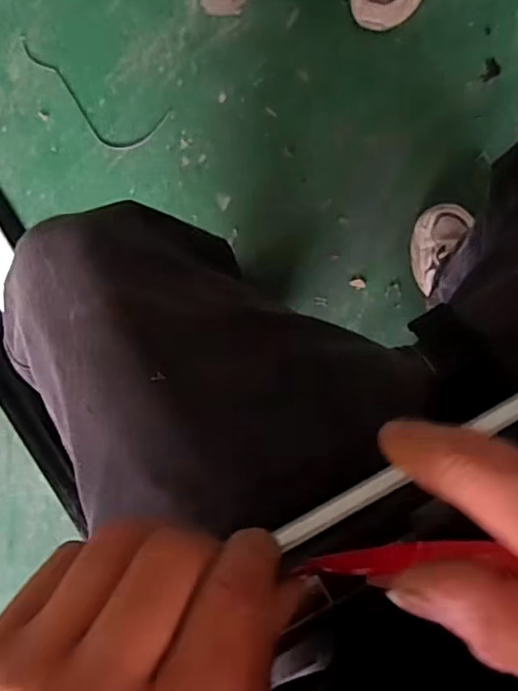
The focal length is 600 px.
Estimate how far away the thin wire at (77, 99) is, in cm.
101.4
